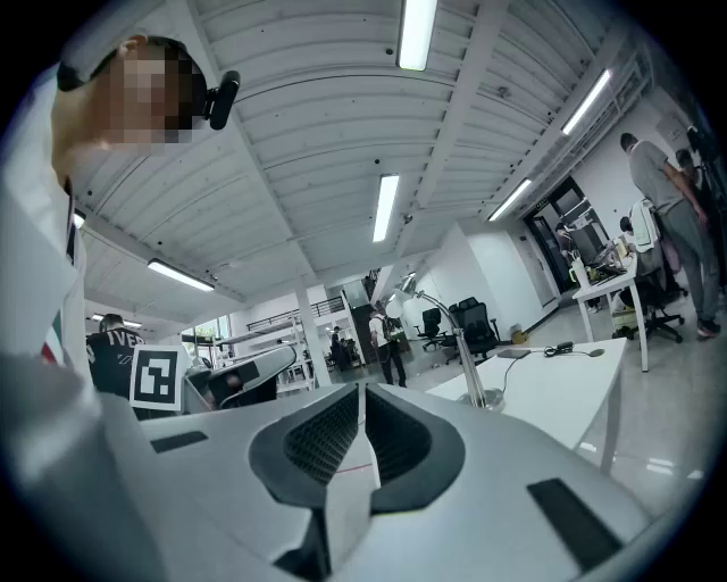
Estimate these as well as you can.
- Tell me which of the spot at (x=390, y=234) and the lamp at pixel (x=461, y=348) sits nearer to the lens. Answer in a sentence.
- Between the spot at (x=390, y=234) and the lamp at pixel (x=461, y=348), the one closer to the camera is the lamp at pixel (x=461, y=348).
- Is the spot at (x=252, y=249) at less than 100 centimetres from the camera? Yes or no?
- no
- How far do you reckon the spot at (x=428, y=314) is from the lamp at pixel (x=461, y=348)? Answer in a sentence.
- The distance separating the spot at (x=428, y=314) and the lamp at pixel (x=461, y=348) is roughly 460 centimetres.
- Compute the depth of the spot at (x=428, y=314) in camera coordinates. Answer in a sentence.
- The distance between the lens and the spot at (x=428, y=314) is 473 centimetres.
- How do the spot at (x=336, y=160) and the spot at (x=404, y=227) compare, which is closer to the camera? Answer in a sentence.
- Of the spot at (x=336, y=160) and the spot at (x=404, y=227), the lower depth value goes to the spot at (x=336, y=160).
